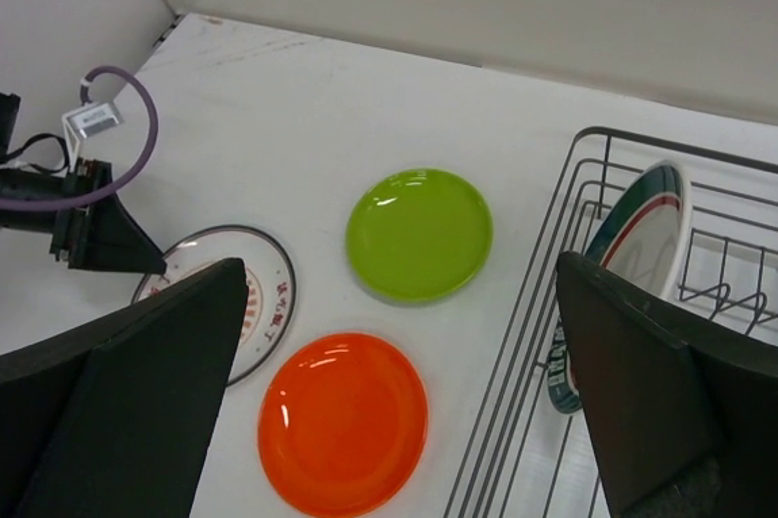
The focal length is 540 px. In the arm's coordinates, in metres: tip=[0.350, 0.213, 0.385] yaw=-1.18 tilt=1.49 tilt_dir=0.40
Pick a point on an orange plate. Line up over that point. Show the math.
Orange plate: at (345, 409)
Going straight down, the gripper lands at: (476, 467)
Gap right in the image ≈ -0.112 m
Gap up in the image ≈ 0.049 m
Image right, in the arm's axes = (cos(yaw), sin(yaw)) = (cos(-1.18), sin(-1.18)) = (0.381, -0.925)
Image up, in the arm's axes = (-sin(yaw), cos(yaw)) = (0.925, 0.381)
Move = gap right * image right + gap up * image up = -0.112 * (0.381, -0.925) + 0.049 * (0.925, 0.381) = (0.003, 0.122) m
Goal = tip + move = (0.350, 0.213) + (0.003, 0.122) = (0.353, 0.335) m
Distance to move = sqrt(0.003^2 + 0.122^2) = 0.122 m
Already lined up (within 0.02 m)? 0.122 >= 0.02, so no
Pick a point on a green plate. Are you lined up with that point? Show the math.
Green plate: at (421, 227)
Going straight down, the gripper lands at: (476, 467)
Gap right in the image ≈ -0.041 m
Gap up in the image ≈ 0.226 m
Image right, in the arm's axes = (cos(yaw), sin(yaw)) = (cos(-1.18), sin(-1.18)) = (0.381, -0.925)
Image up, in the arm's axes = (-sin(yaw), cos(yaw)) = (0.925, 0.381)
Move = gap right * image right + gap up * image up = -0.041 * (0.381, -0.925) + 0.226 * (0.925, 0.381) = (0.193, 0.124) m
Goal = tip + move = (0.350, 0.213) + (0.193, 0.124) = (0.543, 0.337) m
Distance to move = sqrt(0.193^2 + 0.124^2) = 0.229 m
Lined up (within 0.02 m)? 0.229 >= 0.02, so no
